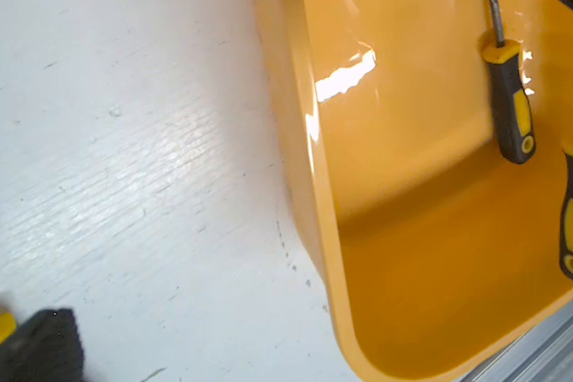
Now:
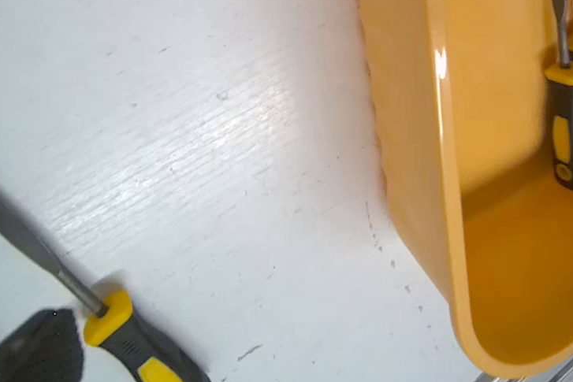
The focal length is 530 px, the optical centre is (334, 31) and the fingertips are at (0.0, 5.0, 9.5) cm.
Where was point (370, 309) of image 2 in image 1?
[285, 330]
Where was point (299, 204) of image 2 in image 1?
[203, 223]
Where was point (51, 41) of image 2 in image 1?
out of view
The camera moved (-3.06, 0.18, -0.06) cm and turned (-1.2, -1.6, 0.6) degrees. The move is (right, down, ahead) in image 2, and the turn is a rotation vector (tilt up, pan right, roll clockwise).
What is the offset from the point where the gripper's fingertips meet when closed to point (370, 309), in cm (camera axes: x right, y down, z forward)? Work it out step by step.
In image 1: (285, 330)
Lens distortion: small
With the camera's turn undone = (285, 330) rotated by (1.2, 1.6, -0.6) degrees = (303, 315)
Shift in x = 303 - 370 = -67 px
Pixels from centre = 303 - 334 = -31 px
Depth = (focal length × move right - pixels from centre × move ahead) / shift = (530 × (-3.06) - (-31) × (-0.06)) / (-67) = (-1621.8 - 1.86) / (-67) = -1623.66 / (-67) = 24.2 cm
Right of the camera ≈ 1.6 cm
Down from the camera ≈ 11.9 cm
Offset = (right, down, depth) - fingertips = (1.6, 11.9, 24.2) - (0.0, 5.0, 9.5) = (1.6, 6.9, 14.7) cm
If I closed now, would that point be between the fingertips? no
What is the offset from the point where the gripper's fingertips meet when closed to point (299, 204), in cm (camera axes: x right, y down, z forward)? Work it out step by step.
In image 1: (203, 223)
Lens distortion: small
With the camera's turn undone = (203, 223) rotated by (1.2, 1.6, -0.6) degrees = (221, 211)
Shift in x = 221 - 299 = -78 px
Pixels from centre = 221 - 334 = -113 px
Depth = (focal length × move right - pixels from centre × move ahead) / shift = (530 × (-3.06) - (-113) × (-0.06)) / (-78) = (-1621.8 - 6.78) / (-78) = -1628.58 / (-78) = 20.9 cm
Right of the camera ≈ -1.4 cm
Down from the camera ≈ 6.4 cm
Offset = (right, down, depth) - fingertips = (-1.4, 6.4, 20.9) - (0.0, 5.0, 9.5) = (-1.4, 1.4, 11.4) cm
If I closed now, would that point be between the fingertips? no
